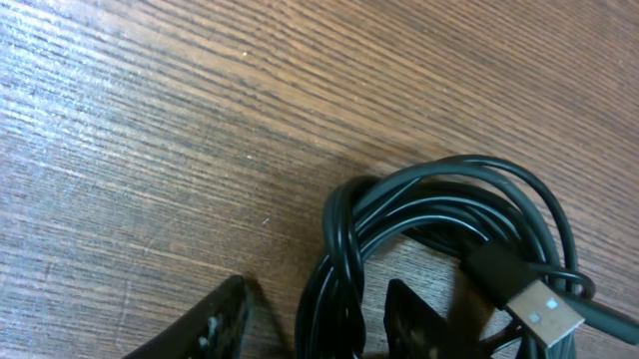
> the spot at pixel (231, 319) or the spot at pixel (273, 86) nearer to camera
The spot at pixel (231, 319)
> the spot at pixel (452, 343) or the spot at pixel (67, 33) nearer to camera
The spot at pixel (452, 343)
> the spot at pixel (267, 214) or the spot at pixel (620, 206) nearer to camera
The spot at pixel (267, 214)
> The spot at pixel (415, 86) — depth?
11.5 centimetres
